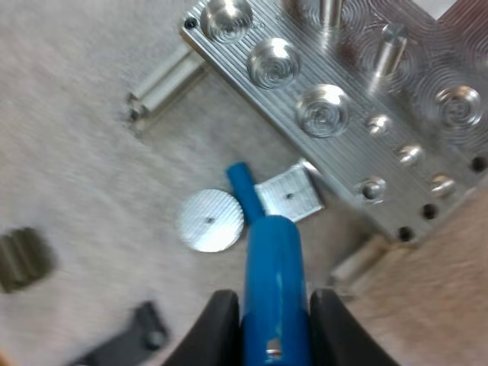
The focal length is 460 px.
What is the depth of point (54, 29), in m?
0.435
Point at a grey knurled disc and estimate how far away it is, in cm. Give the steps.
Position in the image: (210, 217)
Endpoints: (179, 220), (243, 220)
Size in pixels = 243 − 179 = 64 px
Actual size ≈ 5.0 cm
Distance from the camera = focal length × actual size / size in pixels = 460 × 5.0 / 64 = 35.9 cm
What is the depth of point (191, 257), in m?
0.385
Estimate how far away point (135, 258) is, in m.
0.390
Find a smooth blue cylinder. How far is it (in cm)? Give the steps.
Position in the image: (275, 301)
Endpoints: (245, 292), (305, 290)
Size in pixels = √((305 − 245)² + (292 − 290)²) = 60 px
Actual size ≈ 1.5 cm
Distance from the camera = focal length × actual size / size in pixels = 460 × 1.5 / 60 = 11.5 cm
